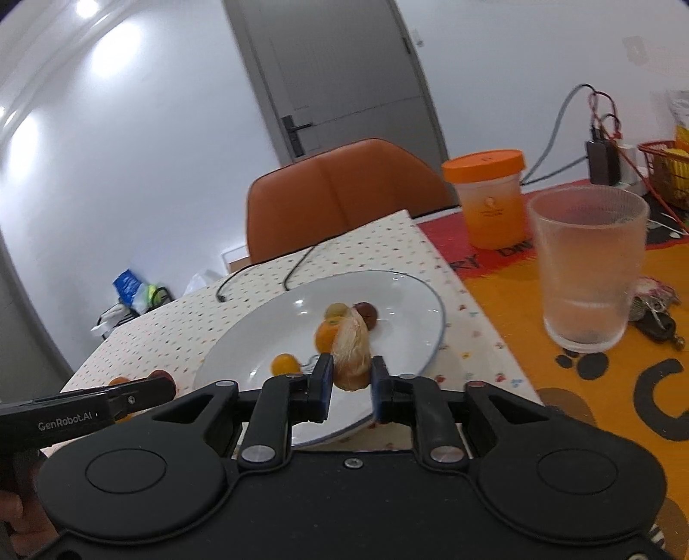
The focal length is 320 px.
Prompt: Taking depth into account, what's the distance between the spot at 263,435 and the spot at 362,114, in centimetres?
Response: Somewhere around 174.4 centimetres.

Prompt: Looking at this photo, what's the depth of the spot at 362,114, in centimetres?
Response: Its depth is about 153.6 centimetres.

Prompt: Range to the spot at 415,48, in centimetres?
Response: 135.6 centimetres.

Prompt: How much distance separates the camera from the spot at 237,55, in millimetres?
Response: Looks like 1336 millimetres.

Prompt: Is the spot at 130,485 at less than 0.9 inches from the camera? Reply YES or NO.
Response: NO.

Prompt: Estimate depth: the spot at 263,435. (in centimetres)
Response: The depth is 6.3 centimetres.

